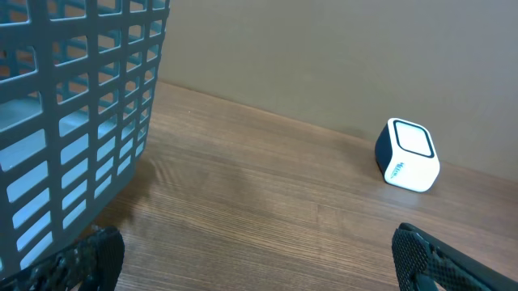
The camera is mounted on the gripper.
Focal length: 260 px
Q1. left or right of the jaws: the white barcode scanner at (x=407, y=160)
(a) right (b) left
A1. (a)

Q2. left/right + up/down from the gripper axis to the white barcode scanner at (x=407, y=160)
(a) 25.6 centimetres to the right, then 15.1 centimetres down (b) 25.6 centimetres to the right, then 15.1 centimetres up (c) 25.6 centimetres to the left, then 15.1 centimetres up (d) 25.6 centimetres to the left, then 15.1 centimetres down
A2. (a)

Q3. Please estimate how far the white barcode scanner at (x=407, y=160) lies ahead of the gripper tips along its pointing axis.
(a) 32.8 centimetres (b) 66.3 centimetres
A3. (a)

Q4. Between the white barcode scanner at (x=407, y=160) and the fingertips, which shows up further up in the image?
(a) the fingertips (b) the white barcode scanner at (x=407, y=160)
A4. (b)

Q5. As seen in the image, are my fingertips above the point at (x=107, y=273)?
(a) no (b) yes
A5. (b)

